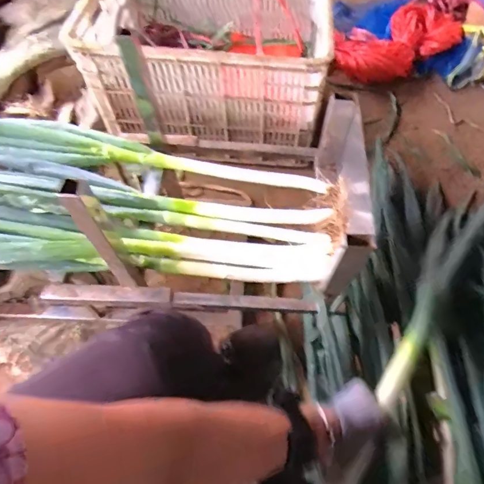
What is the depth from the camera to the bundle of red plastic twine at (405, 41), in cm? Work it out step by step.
Edge pixels: (337, 69), (458, 20)
True span parallel to the image plane ≈ 39.9 cm
Apparent span = √((458 − 337)² + (69 − 20)²) = 131 px
Focal length ≈ 400 px
Distance from the camera = focal length × true span ÷ apparent span = 400 × 39.9 ÷ 131 = 121.8 cm
